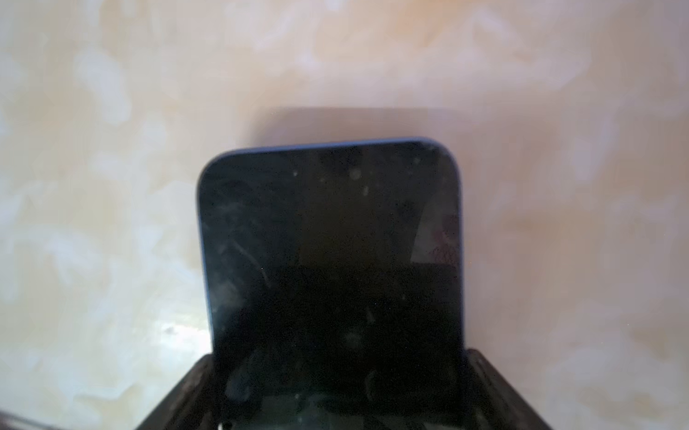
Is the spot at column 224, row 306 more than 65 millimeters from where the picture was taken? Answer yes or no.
yes
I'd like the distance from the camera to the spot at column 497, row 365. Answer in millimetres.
98
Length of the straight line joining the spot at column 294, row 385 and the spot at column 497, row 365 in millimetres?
61
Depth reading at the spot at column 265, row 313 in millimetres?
85
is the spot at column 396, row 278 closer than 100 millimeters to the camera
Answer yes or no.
yes
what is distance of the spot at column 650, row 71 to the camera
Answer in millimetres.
82
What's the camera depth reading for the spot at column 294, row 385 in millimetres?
87
